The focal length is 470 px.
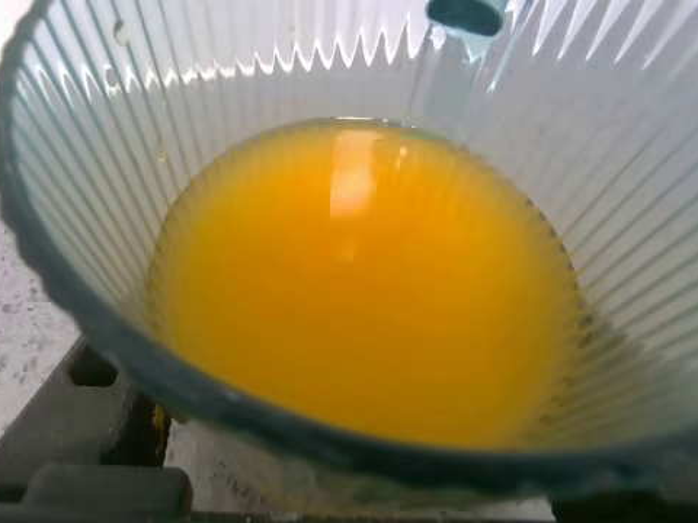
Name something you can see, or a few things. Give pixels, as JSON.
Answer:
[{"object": "liquid", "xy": [367, 276]}, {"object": "cup", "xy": [263, 87]}]

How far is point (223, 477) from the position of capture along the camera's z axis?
0.449ft

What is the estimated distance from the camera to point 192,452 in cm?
13.9

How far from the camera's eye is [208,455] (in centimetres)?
13.9

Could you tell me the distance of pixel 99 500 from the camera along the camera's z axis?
5.7cm

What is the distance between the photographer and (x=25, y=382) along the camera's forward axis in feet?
0.471

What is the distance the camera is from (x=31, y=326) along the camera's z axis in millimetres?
154
